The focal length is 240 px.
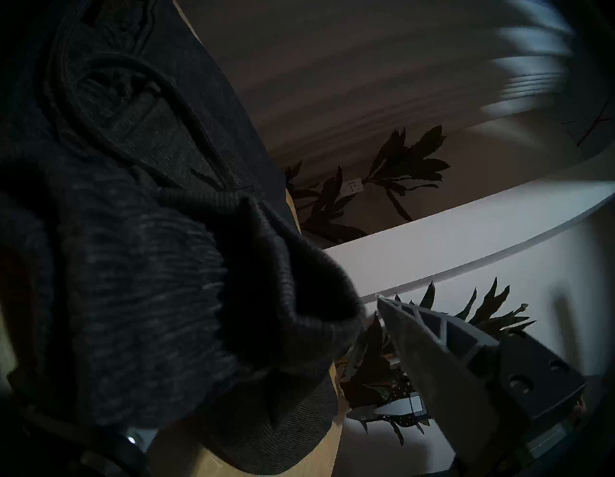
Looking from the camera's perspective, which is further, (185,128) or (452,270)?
(452,270)

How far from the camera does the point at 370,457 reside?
1.07 meters

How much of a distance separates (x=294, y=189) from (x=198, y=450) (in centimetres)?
148.4

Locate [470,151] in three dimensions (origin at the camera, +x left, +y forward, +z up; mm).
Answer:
(-1123, 1418, 570)

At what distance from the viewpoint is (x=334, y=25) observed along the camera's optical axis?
714 mm

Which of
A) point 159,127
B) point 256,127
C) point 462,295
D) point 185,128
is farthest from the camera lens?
point 462,295

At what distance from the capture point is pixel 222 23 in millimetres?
627

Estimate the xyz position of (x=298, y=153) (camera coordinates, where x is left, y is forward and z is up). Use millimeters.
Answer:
(21, 1269, 455)

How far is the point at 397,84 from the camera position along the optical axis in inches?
39.54

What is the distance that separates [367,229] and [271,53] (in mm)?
947

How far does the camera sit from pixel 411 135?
135.6 centimetres

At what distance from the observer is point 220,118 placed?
0.23 meters

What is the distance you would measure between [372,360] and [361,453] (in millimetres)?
738

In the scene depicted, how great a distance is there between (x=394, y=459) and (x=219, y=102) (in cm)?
168.3

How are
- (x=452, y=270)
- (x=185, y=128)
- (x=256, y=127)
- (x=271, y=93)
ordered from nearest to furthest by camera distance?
1. (x=185, y=128)
2. (x=452, y=270)
3. (x=271, y=93)
4. (x=256, y=127)

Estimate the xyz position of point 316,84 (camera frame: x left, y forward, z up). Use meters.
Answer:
(-0.061, 0.928, 0.636)

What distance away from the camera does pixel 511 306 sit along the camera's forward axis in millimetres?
1109

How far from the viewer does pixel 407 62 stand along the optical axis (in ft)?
2.97

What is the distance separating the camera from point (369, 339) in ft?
2.99

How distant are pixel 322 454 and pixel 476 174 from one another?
5.604 ft

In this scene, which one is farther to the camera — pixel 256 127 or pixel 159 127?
pixel 256 127

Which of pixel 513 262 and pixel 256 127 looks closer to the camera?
pixel 256 127

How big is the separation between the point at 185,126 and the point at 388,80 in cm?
116.0
